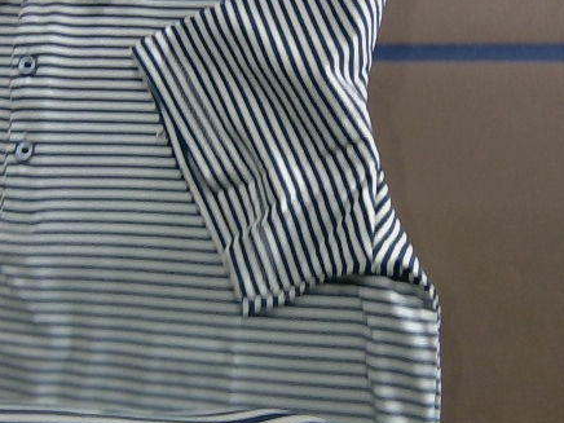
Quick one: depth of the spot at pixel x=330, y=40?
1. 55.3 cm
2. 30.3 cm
2.
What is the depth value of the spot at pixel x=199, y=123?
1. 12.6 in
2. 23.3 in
1.
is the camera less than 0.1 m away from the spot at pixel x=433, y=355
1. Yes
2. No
2.
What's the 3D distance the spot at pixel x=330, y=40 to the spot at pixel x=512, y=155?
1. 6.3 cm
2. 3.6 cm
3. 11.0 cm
3.
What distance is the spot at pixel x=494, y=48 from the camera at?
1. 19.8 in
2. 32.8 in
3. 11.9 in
3.
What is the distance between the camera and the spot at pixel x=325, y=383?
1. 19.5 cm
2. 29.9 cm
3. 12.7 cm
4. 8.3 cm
2.
